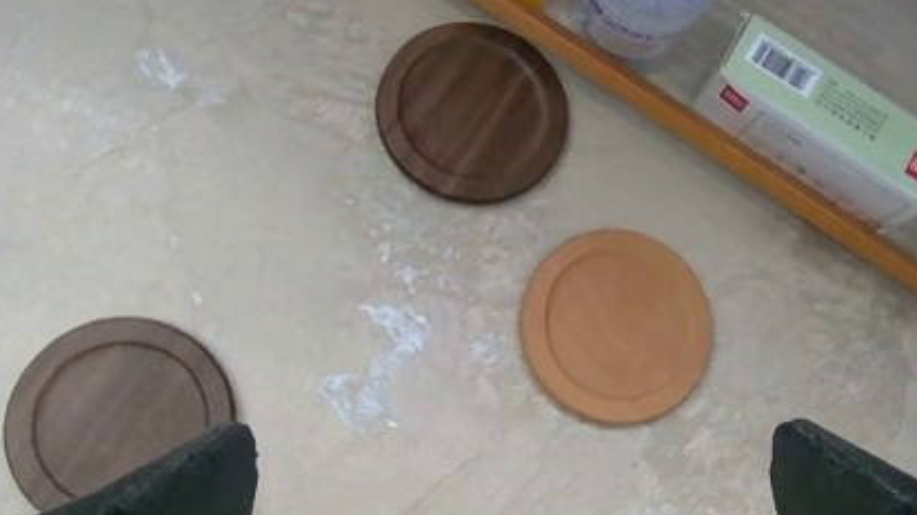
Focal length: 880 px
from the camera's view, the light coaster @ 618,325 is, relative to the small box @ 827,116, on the left.
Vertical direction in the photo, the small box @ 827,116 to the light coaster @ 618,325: down.
